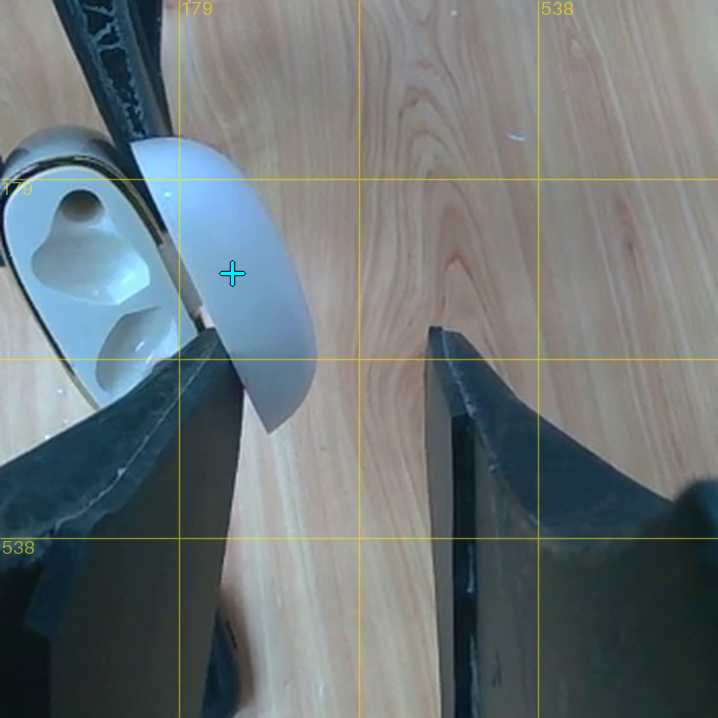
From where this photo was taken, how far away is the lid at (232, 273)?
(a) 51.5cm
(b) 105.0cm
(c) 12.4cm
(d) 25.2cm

c

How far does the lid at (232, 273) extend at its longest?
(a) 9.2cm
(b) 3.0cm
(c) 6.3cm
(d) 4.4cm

d

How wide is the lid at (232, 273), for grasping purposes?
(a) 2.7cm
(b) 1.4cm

b

